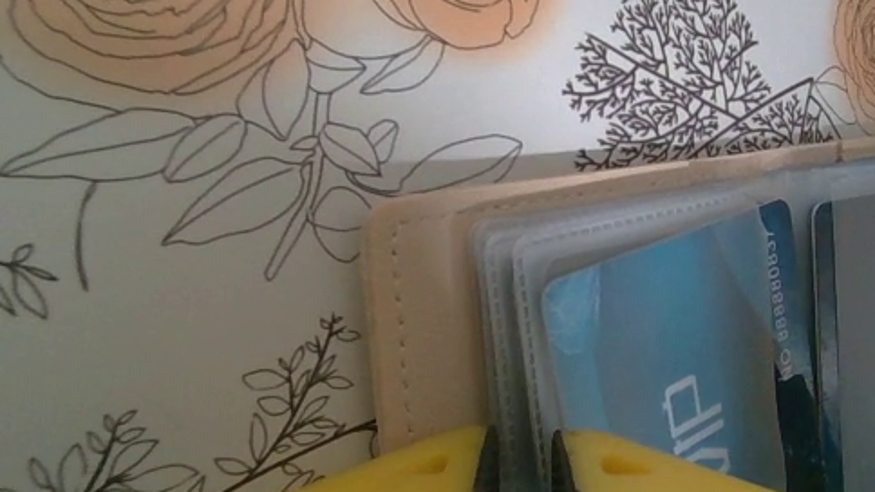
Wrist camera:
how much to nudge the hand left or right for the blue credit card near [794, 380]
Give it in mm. 47 mm right.
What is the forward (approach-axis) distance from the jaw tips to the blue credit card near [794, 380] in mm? 28 mm.
